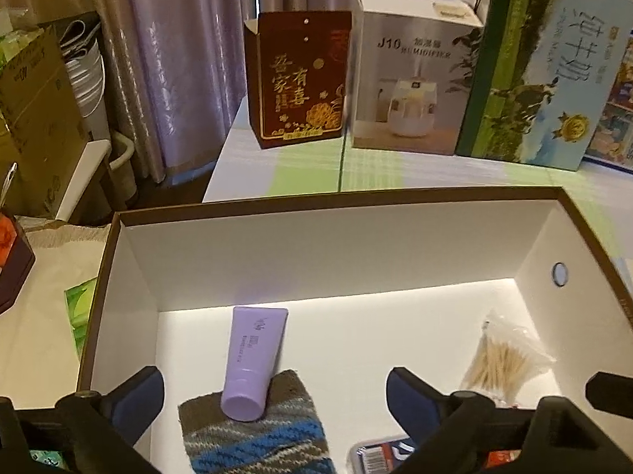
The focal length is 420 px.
Prompt: With the purple tube seen at column 253, row 359 as reference, choose right or left: where is the open box seen at column 619, row 308 in the image?
(A) right
(B) left
Response: (A) right

Prompt: On screen, must the knitted sock seen at column 259, row 439 move down or up to reach the open box seen at column 619, row 308?
(A) up
(B) down
Response: (A) up

Prompt: Given that the open box seen at column 619, row 308 won't move, must the knitted sock seen at column 259, row 439 go left or right to reach it?
(A) right
(B) left
Response: (A) right

